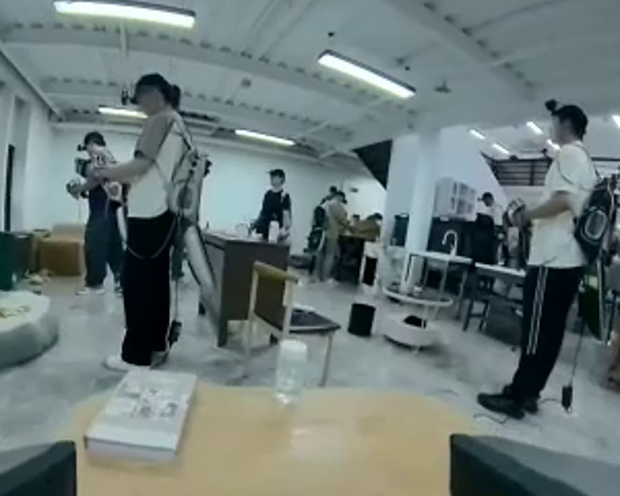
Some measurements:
- pixel x=242, y=315 z distance from camera: 208 centimeters
- pixel x=220, y=253 distance from lens: 209 centimeters
- extra camera distance pixel x=329, y=164 compared to pixel x=253, y=83: 145 centimeters
- pixel x=426, y=259 z distance from camera: 427 centimeters
- depth at pixel x=54, y=91: 372 centimeters
- camera-to-pixel x=447, y=311 distance: 419 centimeters
- Euclidean distance pixel x=447, y=311 to pixel x=242, y=315: 322 centimeters
